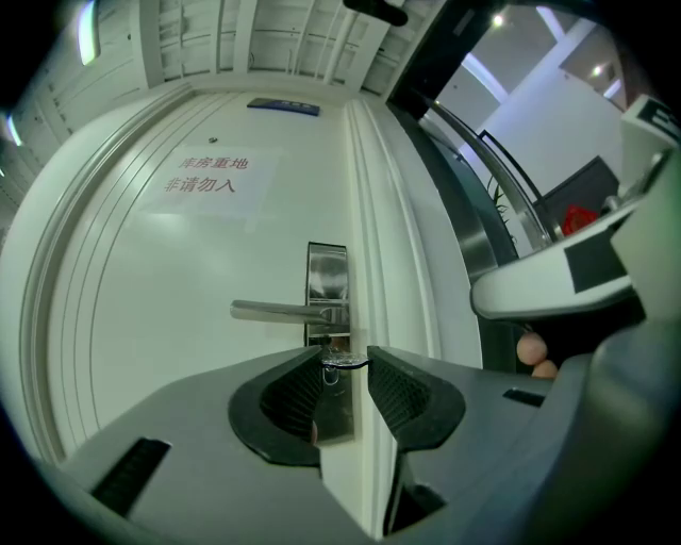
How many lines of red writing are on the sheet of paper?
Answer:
There are two lines of red writing.
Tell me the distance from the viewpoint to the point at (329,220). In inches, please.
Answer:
Approximately 11.7 inches
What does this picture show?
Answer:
A gripper is held in front of a closed white door that has a metal handle and a paper notice with red Chinese writing.
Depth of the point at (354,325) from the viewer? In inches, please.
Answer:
Approximately 9.3 inches
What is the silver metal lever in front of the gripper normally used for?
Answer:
Opening a door
